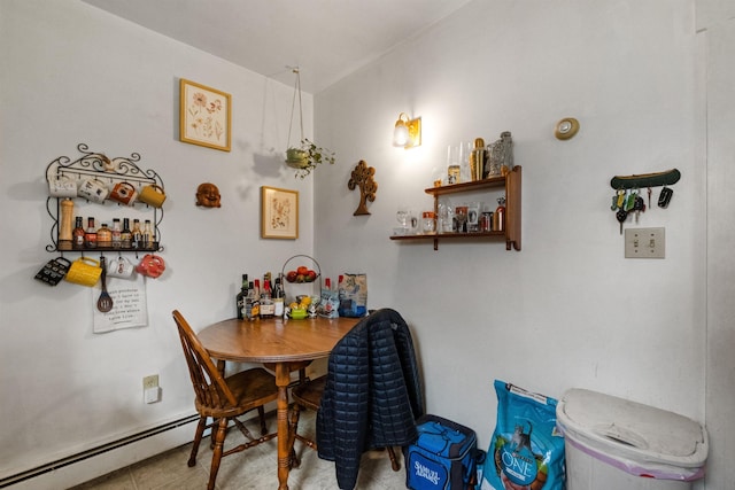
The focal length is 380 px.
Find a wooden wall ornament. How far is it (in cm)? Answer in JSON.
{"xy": [364, 186], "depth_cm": 224.1}
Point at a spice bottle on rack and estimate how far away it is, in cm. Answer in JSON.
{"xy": [66, 225], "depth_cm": 165.7}
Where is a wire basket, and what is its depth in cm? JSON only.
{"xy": [302, 286], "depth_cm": 255.5}
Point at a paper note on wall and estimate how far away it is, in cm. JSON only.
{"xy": [122, 305], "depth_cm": 182.6}
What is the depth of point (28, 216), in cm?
162.3
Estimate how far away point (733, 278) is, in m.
1.19
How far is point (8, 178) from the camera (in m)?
1.59
